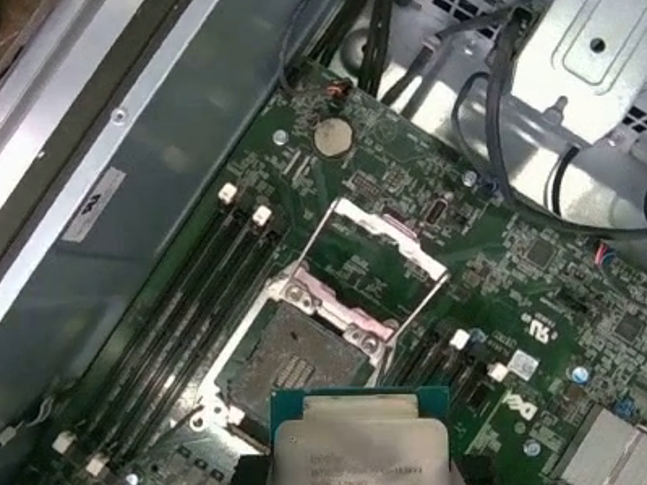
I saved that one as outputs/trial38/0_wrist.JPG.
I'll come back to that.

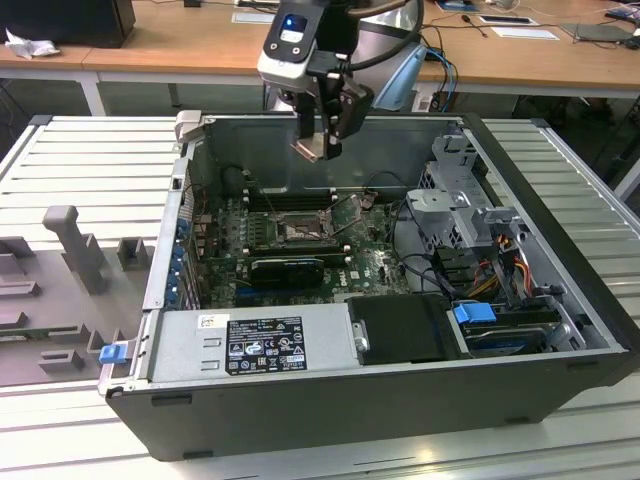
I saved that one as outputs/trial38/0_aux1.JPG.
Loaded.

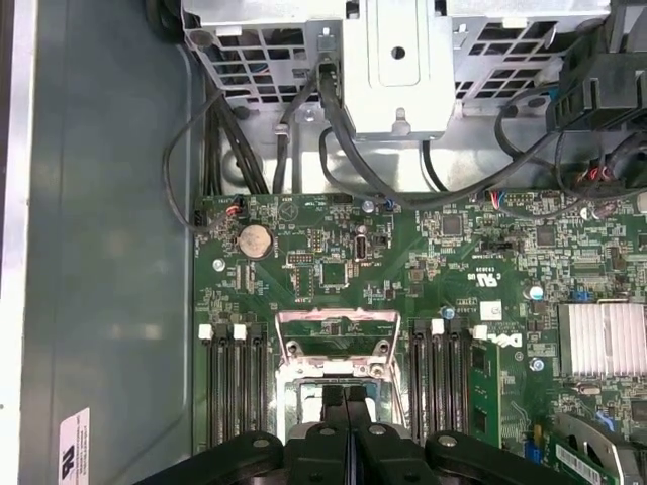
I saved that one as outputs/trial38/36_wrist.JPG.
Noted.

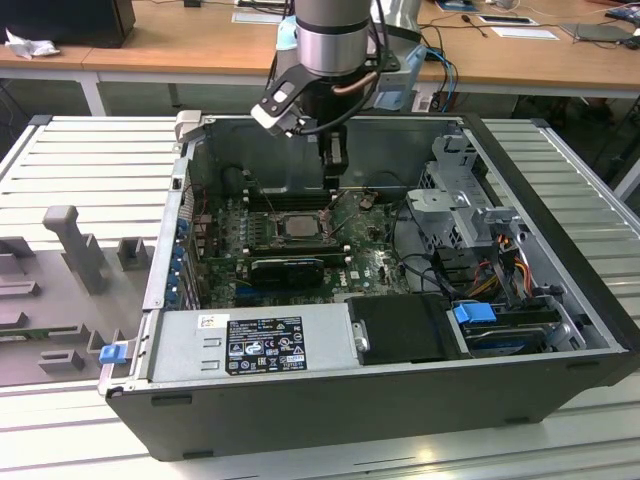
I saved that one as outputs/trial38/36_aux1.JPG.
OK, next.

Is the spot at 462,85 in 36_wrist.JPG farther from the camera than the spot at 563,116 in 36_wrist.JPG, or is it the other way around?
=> the spot at 462,85 in 36_wrist.JPG
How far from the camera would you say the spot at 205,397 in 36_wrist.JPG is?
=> ~246 millimetres
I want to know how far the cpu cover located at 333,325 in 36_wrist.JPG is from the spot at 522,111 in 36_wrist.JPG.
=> ~191 millimetres
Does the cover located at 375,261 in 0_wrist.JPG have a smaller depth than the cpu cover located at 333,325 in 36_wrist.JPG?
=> no
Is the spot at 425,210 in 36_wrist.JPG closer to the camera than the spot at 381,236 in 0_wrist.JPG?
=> yes
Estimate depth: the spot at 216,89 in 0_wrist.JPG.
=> ~263 millimetres
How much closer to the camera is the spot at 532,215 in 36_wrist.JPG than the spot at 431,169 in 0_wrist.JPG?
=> 88 millimetres
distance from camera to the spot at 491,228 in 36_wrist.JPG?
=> ~249 millimetres
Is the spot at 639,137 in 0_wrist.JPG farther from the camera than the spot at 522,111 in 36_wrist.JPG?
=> yes
